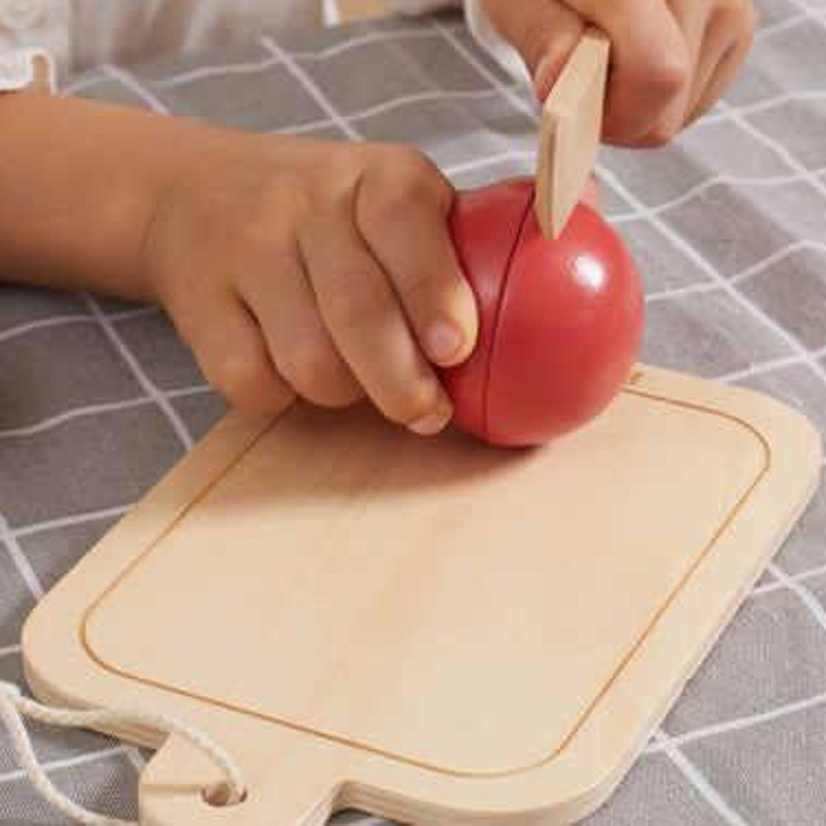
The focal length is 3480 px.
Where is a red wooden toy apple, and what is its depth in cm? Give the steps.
Location: (541, 317)
Edges: (528, 179), (543, 438)
Span in the image = sqrt((543 - 528)^2 + (438 - 179)^2) = 259 px
Real span: about 5.6 cm
Distance from the camera = focal length * real span / span in the image = 3480 * 5.6 / 259 = 75.2 cm
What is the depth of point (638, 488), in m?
0.75
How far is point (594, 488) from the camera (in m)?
0.75
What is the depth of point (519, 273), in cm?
74.4
